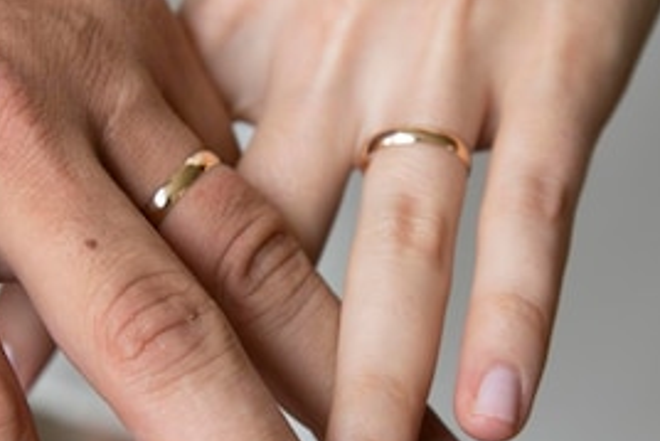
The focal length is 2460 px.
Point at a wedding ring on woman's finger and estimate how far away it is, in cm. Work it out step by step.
Pixel: (414, 139)
Edge pixels: (370, 141), (471, 151)
Apparent span = √((471 − 370)² + (151 − 141)²) = 101 px
Physical span ≈ 1.8 cm
Depth = focal length × physical span ÷ apparent span = 2460 × 1.8 ÷ 101 = 43.8 cm
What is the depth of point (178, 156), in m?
0.431
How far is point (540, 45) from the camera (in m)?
0.435
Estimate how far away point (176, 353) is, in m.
0.400
